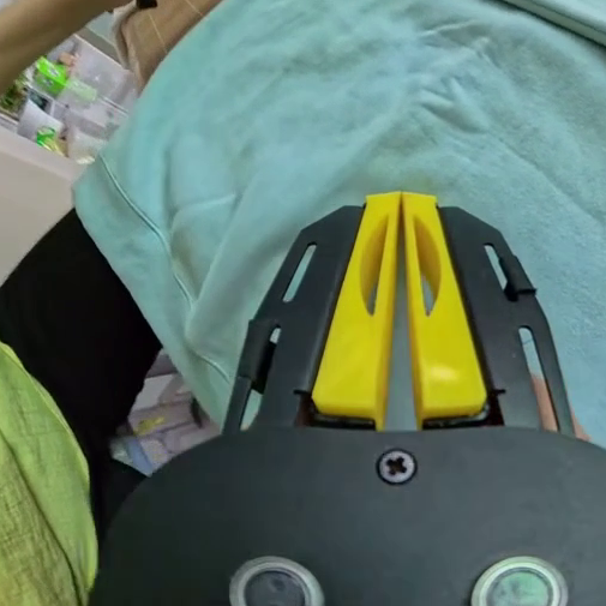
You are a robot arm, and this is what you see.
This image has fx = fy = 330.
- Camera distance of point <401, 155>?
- 171 mm
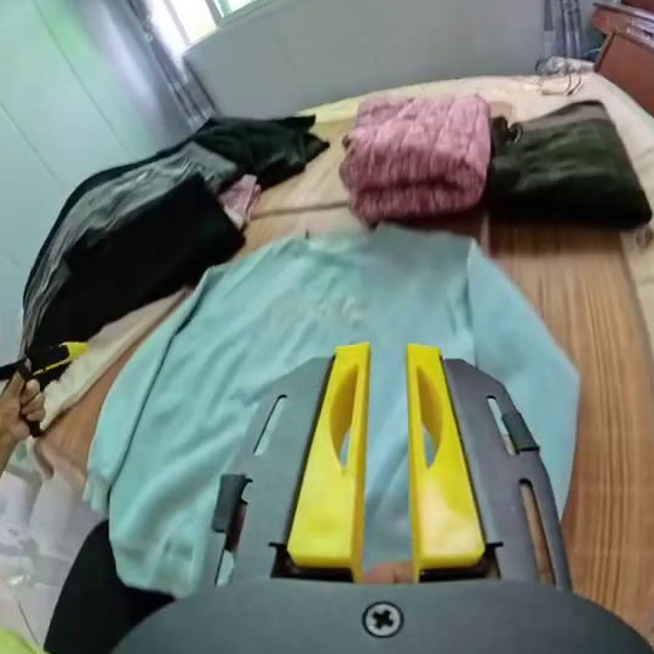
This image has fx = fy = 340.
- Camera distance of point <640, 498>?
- 223 mm
